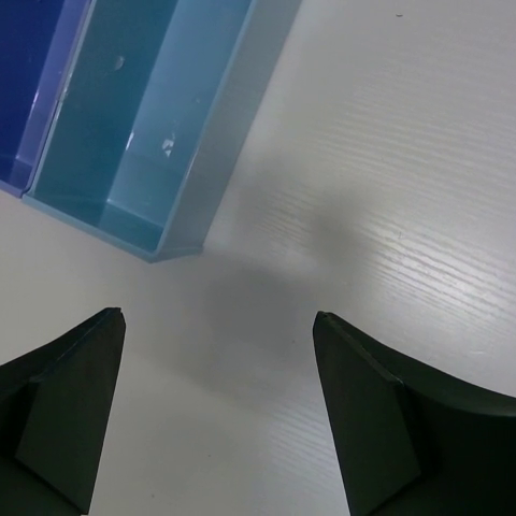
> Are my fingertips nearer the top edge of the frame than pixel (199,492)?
Yes.
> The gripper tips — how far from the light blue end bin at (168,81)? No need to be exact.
17 centimeters away.
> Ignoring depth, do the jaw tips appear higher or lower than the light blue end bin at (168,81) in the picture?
The jaw tips are lower in the picture.
